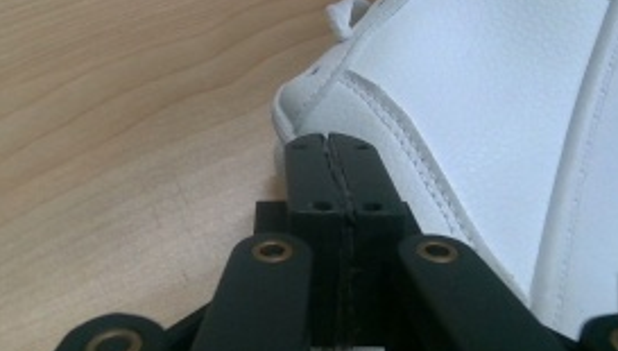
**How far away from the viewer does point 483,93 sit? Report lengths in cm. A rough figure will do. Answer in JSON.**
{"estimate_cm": 15}

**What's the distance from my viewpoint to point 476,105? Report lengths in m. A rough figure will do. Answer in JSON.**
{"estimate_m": 0.15}

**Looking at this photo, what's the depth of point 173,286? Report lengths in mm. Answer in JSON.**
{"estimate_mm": 171}

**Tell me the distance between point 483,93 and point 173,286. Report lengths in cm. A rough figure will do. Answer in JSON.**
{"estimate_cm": 12}

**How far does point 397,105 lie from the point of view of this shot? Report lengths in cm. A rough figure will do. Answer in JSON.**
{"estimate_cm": 14}

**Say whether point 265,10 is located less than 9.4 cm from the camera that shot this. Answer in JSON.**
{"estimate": false}

